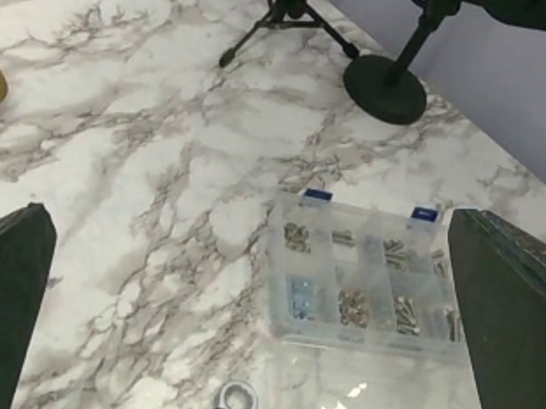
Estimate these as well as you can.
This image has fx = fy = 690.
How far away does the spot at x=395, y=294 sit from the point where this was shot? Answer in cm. 64.7 cm.
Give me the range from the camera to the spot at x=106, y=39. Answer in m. 0.729 m.
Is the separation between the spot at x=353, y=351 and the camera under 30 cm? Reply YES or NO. NO.
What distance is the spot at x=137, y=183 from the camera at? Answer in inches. 24.7 in.
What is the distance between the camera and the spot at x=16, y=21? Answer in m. 0.694 m.
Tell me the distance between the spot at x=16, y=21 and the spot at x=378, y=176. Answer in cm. 41.4 cm.
